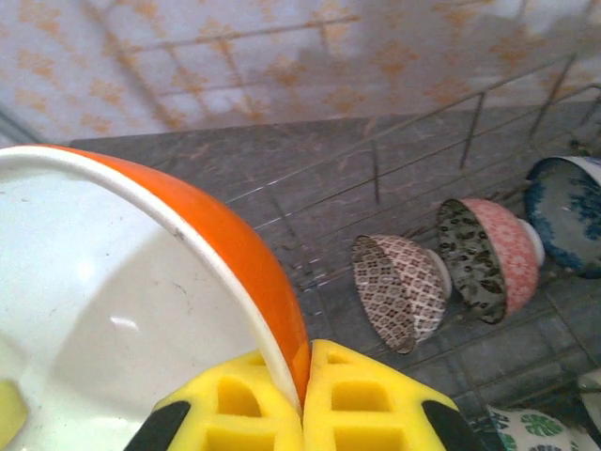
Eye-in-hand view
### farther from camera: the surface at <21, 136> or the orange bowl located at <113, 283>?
the surface at <21, 136>

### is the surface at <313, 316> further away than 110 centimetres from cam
nope

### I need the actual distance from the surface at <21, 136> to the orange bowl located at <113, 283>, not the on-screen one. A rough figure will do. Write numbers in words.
seventy centimetres

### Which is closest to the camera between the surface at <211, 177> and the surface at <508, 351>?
the surface at <508, 351>

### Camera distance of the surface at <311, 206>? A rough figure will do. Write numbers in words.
fifty-one centimetres

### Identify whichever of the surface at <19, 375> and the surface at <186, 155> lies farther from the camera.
the surface at <186, 155>

